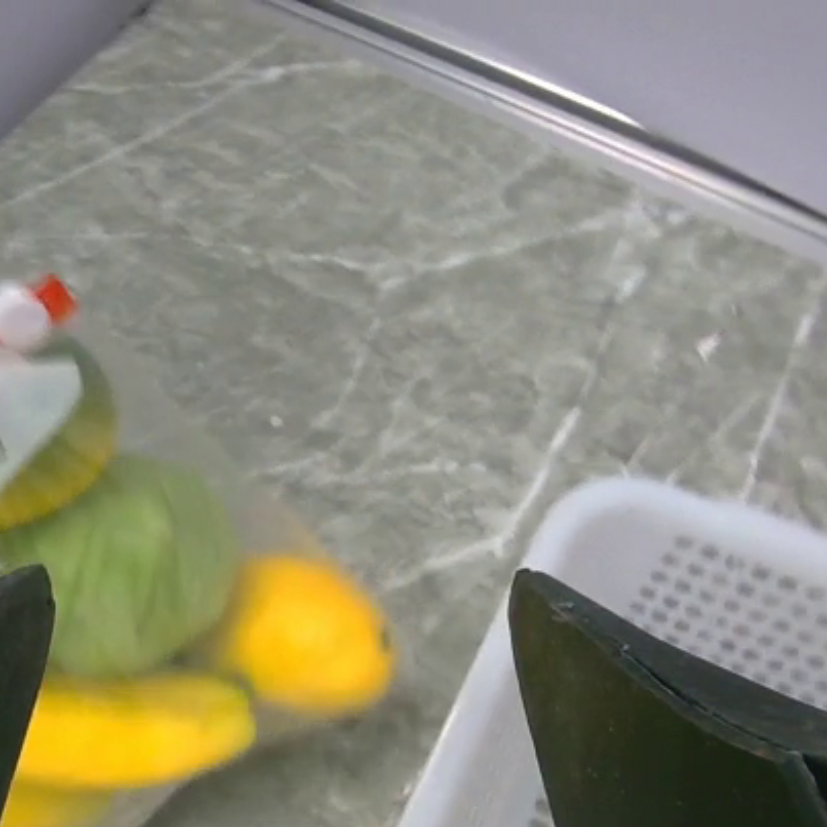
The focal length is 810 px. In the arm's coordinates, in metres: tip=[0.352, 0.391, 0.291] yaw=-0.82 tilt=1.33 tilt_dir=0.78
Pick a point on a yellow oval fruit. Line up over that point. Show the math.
Yellow oval fruit: at (298, 633)
Going straight down, the gripper lands at: (366, 773)
Offset right in the picture ≈ -0.016 m
Offset up in the picture ≈ 0.034 m
Picture right, in the arm's axes = (cos(yaw), sin(yaw)) = (cos(-0.82), sin(-0.82)) = (0.682, -0.731)
Picture up, in the arm's axes = (-sin(yaw), cos(yaw)) = (0.731, 0.682)
Move = offset right × picture right + offset up × picture up = -0.016 × (0.682, -0.731) + 0.034 × (0.731, 0.682) = (0.014, 0.035) m
New position = tip + move = (0.352, 0.391) + (0.014, 0.035) = (0.366, 0.426) m
Length of the move = √(0.014² + 0.035²) = 0.038 m
Lined up already (within 0.02 m)? 0.038 ≥ 0.02, so no
